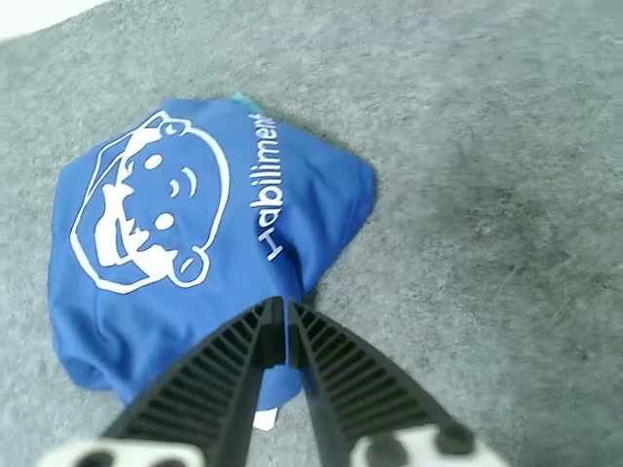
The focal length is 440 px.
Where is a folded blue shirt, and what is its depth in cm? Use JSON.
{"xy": [195, 242], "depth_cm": 28.5}
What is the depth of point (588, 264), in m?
0.279
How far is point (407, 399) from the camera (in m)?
0.088
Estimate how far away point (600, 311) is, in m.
0.271
